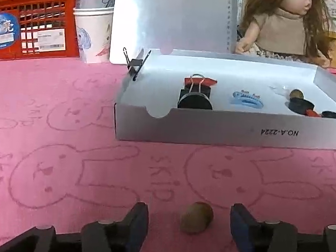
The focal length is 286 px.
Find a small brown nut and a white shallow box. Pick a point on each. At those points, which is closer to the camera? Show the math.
Small brown nut: at (196, 223), depth ≈ 16.5 cm
White shallow box: at (253, 133), depth ≈ 25.1 cm
Compare the depths: 16.5 < 25.1
Closer: small brown nut
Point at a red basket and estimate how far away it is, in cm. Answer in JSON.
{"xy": [5, 29], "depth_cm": 46.4}
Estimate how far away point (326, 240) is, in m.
0.083
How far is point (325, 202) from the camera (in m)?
0.198
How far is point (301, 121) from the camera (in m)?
0.247
